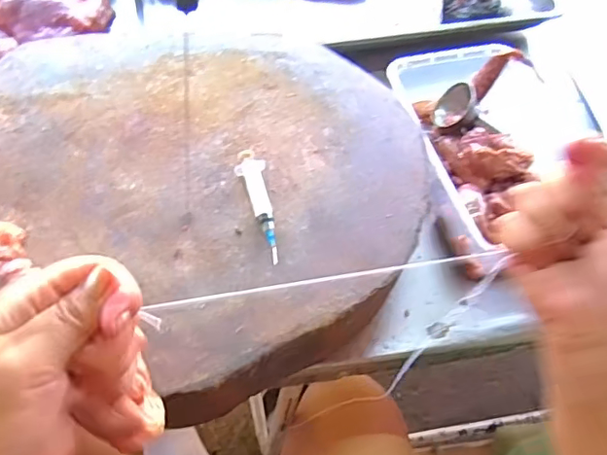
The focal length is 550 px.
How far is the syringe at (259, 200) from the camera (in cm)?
45.6
